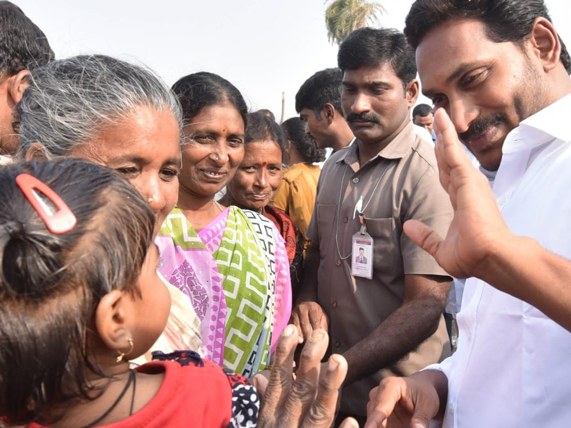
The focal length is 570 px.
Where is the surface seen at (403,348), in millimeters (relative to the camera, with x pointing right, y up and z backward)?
(550, -632, -2722)

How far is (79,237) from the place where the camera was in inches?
39.9

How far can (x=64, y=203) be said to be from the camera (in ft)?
3.35

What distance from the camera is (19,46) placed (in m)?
2.66

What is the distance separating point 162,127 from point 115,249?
32.8 inches

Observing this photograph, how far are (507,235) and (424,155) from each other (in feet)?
6.55

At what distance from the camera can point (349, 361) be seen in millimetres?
2613

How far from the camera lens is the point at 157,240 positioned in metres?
2.45

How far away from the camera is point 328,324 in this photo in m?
3.13

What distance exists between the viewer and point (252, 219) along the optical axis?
2.92 m

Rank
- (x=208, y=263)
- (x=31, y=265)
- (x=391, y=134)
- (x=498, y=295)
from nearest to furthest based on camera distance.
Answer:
1. (x=31, y=265)
2. (x=498, y=295)
3. (x=208, y=263)
4. (x=391, y=134)

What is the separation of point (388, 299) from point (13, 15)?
2.30 metres

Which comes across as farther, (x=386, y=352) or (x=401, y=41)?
(x=401, y=41)

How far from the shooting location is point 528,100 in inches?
74.3

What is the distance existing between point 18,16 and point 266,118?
1519mm

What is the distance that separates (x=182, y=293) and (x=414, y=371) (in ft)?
4.93

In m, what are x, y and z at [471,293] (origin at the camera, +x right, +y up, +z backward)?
(0.58, -0.25, -1.83)

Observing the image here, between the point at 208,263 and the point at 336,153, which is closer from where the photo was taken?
the point at 208,263

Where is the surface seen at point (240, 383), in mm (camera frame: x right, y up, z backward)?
(-106, -397, -1352)

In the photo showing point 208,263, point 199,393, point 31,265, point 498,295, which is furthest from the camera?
point 208,263

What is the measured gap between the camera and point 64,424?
1126 millimetres

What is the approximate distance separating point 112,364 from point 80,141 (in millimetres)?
798

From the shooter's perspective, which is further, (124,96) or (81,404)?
(124,96)
